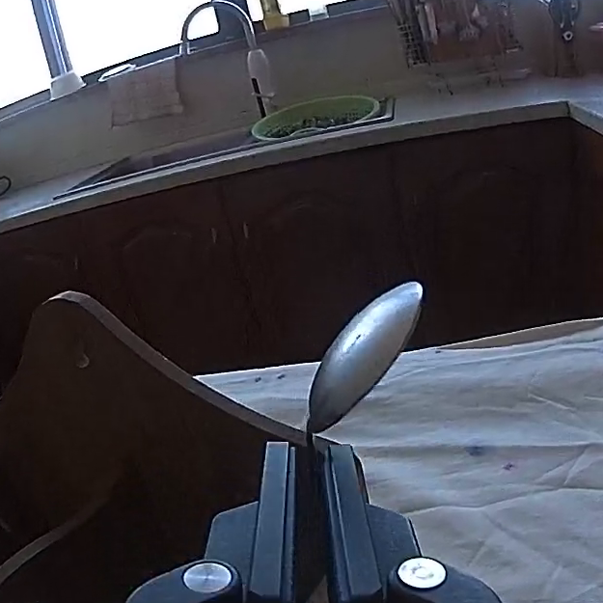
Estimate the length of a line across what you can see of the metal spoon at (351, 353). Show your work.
True span ≈ 1.2 cm
Opposite edges: (335, 340), (381, 378)
Span in the image = √((381 − 335)² + (378 − 340)²) = 60 px
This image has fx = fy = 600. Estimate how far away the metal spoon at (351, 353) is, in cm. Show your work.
Distance = focal length × true span / span in the image = 600 × 1.2 / 60 = 12.0 cm
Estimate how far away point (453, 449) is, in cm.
32.6
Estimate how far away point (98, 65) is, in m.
1.867
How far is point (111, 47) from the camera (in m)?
1.835
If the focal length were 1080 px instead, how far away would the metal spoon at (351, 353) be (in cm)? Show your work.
Distance = focal length × true span / span in the image = 1080 × 1.2 / 60 = 21.6 cm
